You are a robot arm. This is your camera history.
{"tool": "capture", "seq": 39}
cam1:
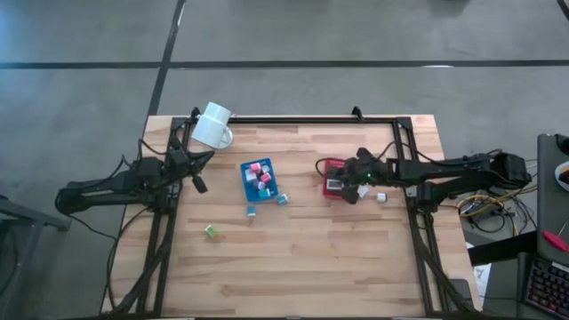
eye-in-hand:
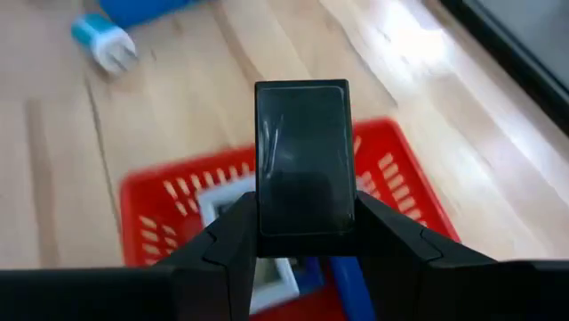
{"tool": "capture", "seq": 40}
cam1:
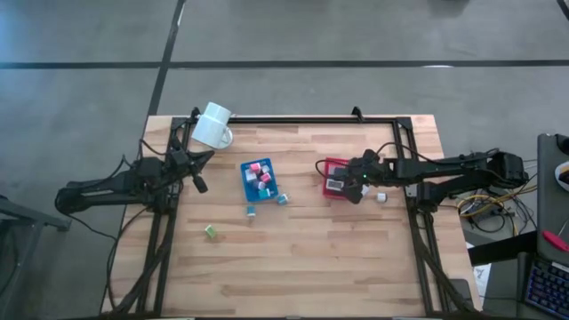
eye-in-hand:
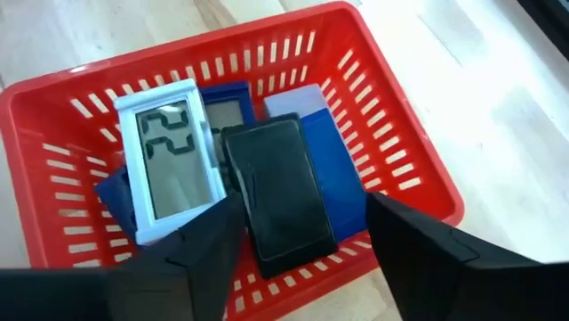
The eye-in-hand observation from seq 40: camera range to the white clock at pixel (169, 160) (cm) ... 12
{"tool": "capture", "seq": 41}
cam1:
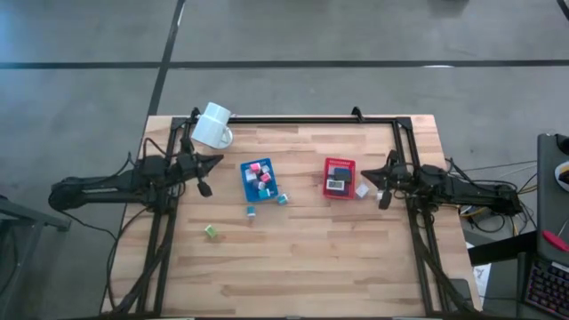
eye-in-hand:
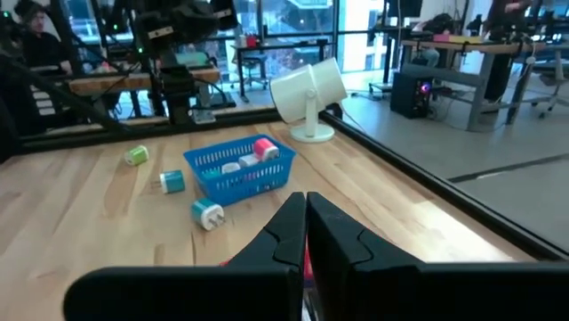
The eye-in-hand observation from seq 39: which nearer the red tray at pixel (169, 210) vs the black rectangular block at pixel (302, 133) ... black rectangular block
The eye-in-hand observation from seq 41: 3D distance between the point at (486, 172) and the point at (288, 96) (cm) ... 218
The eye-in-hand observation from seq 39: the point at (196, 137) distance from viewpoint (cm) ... 22
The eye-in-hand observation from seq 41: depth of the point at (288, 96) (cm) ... 61
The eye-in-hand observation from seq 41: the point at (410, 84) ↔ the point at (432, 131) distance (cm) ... 61
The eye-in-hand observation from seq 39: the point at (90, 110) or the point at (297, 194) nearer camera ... point at (297, 194)
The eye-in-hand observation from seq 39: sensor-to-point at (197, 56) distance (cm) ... 25
